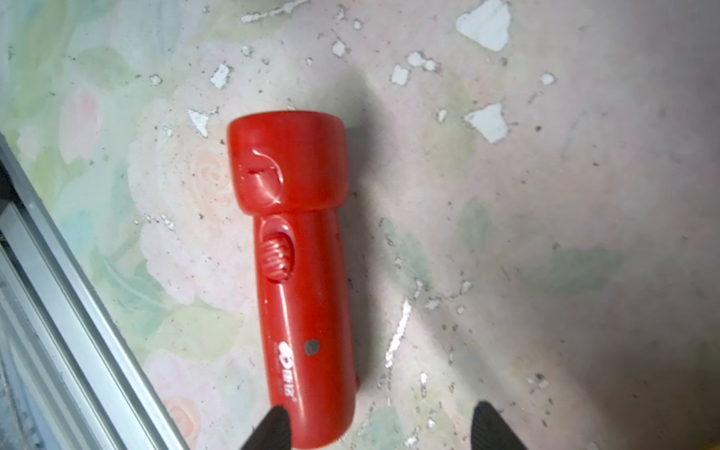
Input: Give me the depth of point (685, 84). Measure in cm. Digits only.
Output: 11.5
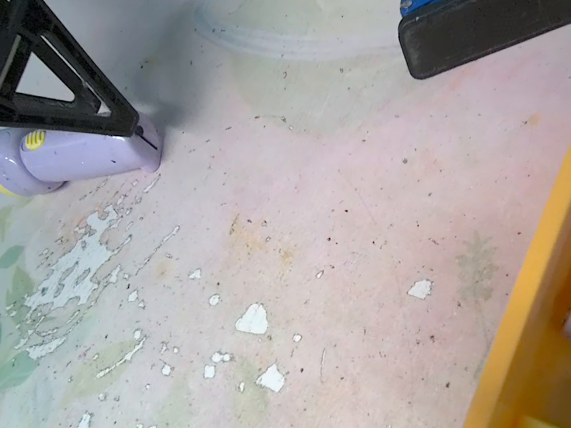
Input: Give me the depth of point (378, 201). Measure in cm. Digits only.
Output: 26.1
